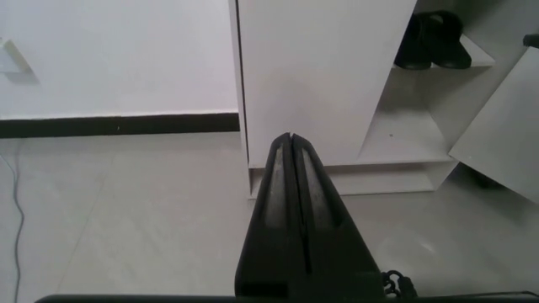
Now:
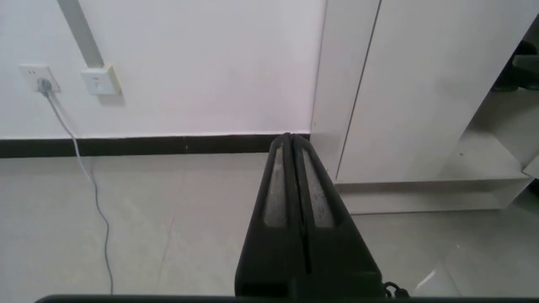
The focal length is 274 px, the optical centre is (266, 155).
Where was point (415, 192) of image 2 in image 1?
[345, 174]
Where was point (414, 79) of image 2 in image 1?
[297, 54]
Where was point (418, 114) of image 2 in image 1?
[313, 92]
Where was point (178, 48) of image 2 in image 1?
[79, 22]
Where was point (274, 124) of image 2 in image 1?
[202, 104]
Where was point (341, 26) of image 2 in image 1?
out of view
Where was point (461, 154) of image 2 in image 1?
[393, 135]
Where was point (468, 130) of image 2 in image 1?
[406, 109]
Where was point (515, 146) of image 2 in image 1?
[445, 127]
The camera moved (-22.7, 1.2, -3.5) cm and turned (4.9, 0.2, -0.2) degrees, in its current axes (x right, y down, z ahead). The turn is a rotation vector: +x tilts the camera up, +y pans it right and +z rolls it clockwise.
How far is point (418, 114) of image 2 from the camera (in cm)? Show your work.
Same point in image 1: (313, 92)
Lens distortion: small
Corrected for the turn = (313, 92) rotated by (-4.9, -0.2, 0.2) degrees = (311, 116)
Disparity in x = 311 - 418 = -107 px
Pixels from centre = 311 - 266 = 45 px
Depth = (focal length · move right - pixels from centre · move ahead) / disparity = (274 · (-22.7) - 45 · (-3.5)) / (-107) = (-6219.8 - (-157.5)) / (-107) = -6062.3 / (-107) = 56.7 cm
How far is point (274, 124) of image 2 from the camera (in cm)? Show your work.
Same point in image 1: (202, 104)
Lens distortion: small
Corrected for the turn = (202, 104) rotated by (-4.9, -0.2, 0.2) degrees = (202, 128)
Disparity in x = 202 - 274 = -72 px
Pixels from centre = 202 - 266 = -64 px
Depth = (focal length · move right - pixels from centre · move ahead) / disparity = (274 · (-22.7) - (-64) · (-3.5)) / (-72) = (-6219.8 - 224) / (-72) = -6443.8 / (-72) = 89.5 cm
